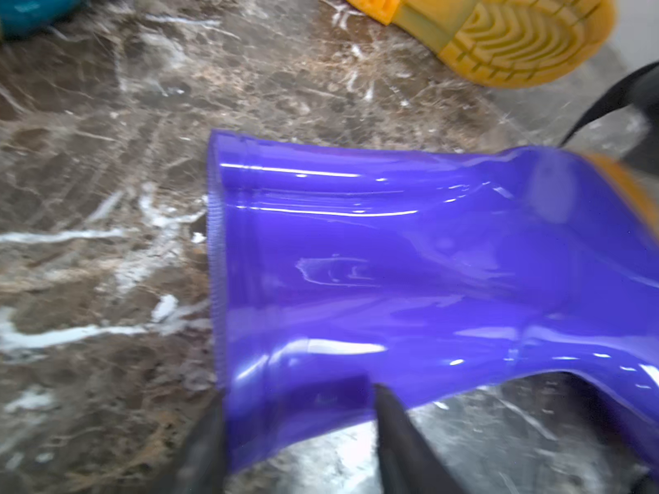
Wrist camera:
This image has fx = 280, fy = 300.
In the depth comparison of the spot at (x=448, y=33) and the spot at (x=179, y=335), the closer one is the spot at (x=179, y=335).
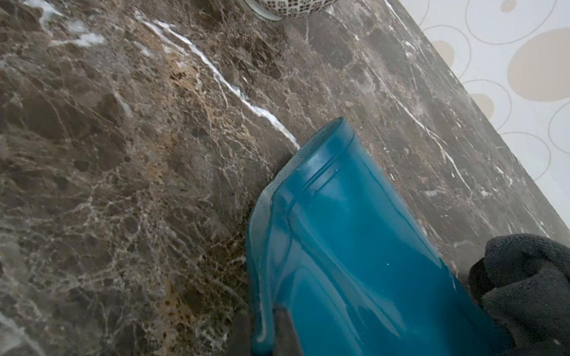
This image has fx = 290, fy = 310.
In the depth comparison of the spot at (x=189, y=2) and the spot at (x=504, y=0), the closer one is the spot at (x=189, y=2).
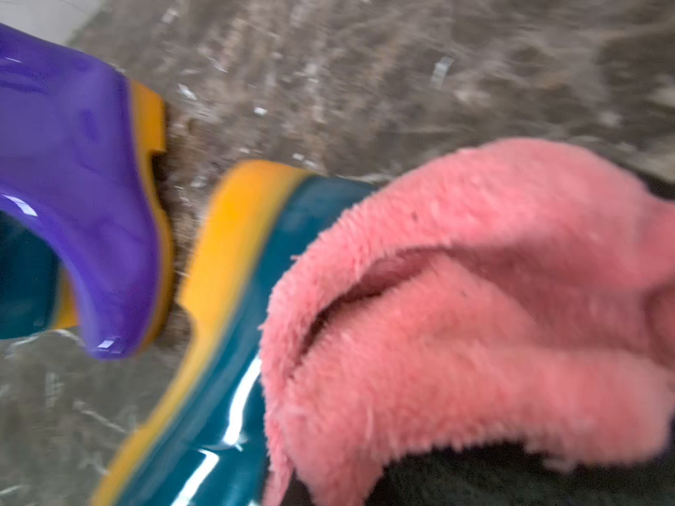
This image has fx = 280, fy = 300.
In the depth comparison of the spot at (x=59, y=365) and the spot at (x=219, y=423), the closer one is the spot at (x=219, y=423).
